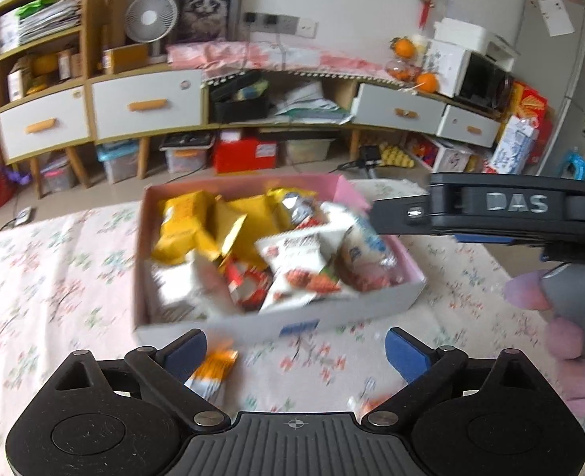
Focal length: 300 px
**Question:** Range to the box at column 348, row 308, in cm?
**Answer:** about 23.5 centimeters

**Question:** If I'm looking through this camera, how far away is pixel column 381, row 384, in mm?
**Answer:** about 217 millimeters

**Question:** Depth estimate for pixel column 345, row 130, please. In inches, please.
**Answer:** about 51.2 inches

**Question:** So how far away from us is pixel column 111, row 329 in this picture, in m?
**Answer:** about 0.224 meters

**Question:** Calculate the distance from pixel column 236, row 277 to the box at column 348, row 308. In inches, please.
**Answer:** about 3.7 inches

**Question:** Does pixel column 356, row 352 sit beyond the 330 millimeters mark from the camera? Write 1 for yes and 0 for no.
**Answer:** 0

